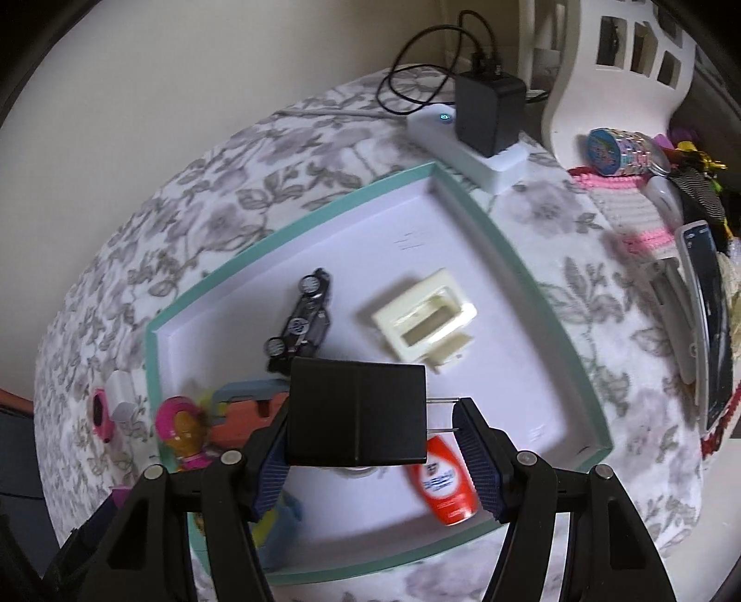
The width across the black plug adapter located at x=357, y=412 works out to 0.051 metres.
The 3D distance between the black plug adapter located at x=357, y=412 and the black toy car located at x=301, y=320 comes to 0.086 metres.
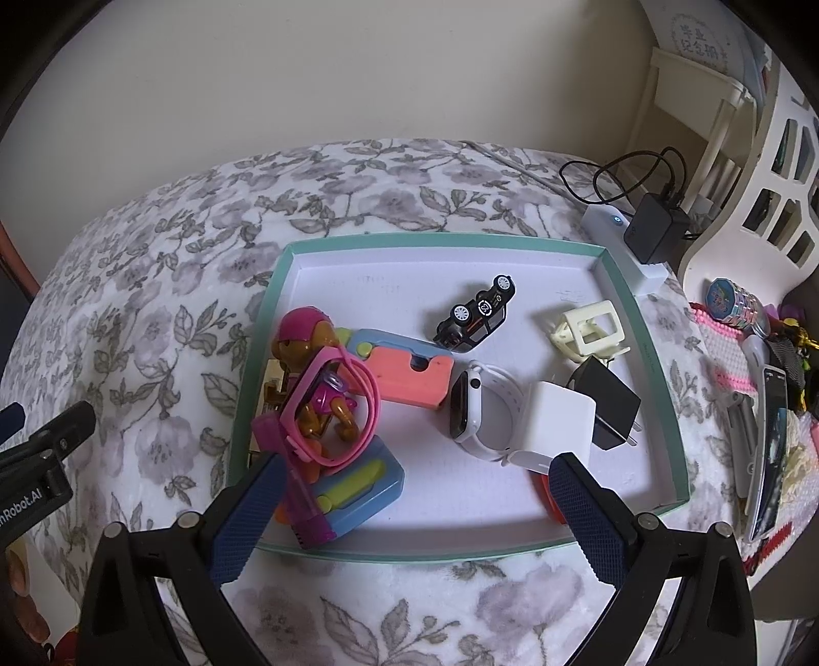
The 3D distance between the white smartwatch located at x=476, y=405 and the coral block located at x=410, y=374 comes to 0.046 metres.
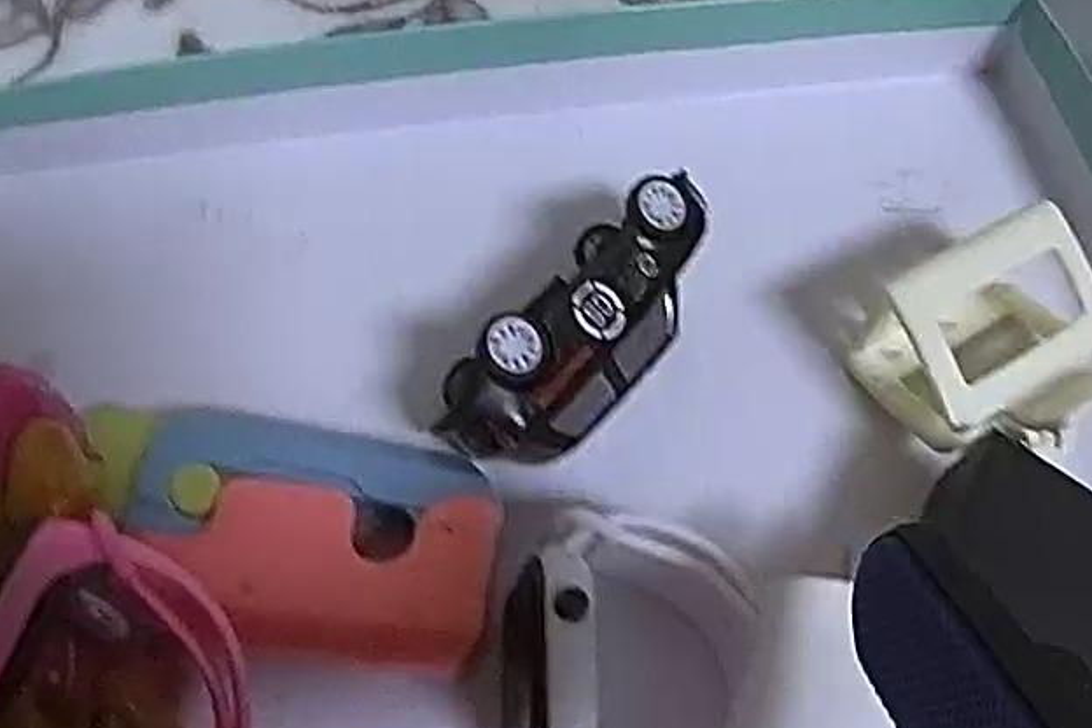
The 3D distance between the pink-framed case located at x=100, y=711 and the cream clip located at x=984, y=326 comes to 0.188 metres.
